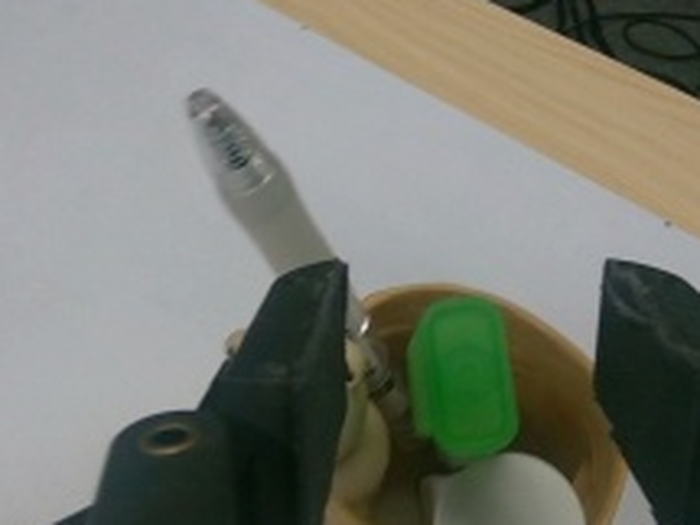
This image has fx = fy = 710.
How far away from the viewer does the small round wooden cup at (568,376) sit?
Approx. 0.168 meters.

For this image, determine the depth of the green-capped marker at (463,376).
Approx. 0.121 meters.

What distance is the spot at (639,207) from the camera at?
Approx. 0.284 meters.

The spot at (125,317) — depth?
Approx. 0.272 meters.

